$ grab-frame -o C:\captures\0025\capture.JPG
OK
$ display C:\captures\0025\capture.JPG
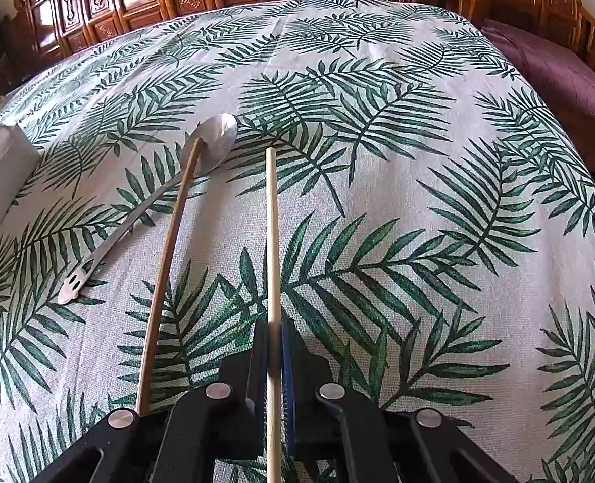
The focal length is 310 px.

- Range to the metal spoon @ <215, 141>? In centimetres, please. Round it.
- 19 cm
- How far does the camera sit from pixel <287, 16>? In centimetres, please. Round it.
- 40 cm
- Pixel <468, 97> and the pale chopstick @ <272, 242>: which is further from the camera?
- pixel <468, 97>
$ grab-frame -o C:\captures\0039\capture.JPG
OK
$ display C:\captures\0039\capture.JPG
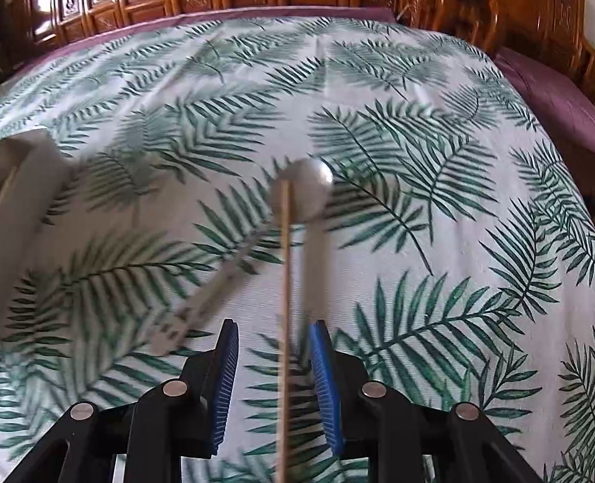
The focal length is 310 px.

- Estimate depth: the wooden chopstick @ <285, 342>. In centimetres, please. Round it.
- 16 cm
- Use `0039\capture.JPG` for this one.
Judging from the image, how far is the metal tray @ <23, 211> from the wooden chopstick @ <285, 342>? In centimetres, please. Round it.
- 24 cm
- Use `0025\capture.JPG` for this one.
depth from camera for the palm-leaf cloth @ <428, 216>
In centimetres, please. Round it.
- 16 cm
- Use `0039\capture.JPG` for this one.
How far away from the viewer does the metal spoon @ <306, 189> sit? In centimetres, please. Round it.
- 21 cm
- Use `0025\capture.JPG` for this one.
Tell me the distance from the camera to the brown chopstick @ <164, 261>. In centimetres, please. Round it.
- 15 cm
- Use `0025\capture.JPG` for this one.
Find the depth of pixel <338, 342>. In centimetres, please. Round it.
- 13 cm
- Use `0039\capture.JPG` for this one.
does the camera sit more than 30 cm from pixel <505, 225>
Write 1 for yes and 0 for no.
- 0
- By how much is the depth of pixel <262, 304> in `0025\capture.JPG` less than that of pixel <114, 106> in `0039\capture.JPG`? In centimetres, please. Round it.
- 18 cm
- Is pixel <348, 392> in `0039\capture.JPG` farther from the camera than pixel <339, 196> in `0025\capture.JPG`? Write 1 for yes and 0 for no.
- 0
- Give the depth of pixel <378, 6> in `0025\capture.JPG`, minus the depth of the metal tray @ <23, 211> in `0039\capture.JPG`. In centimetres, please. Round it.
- 22 cm
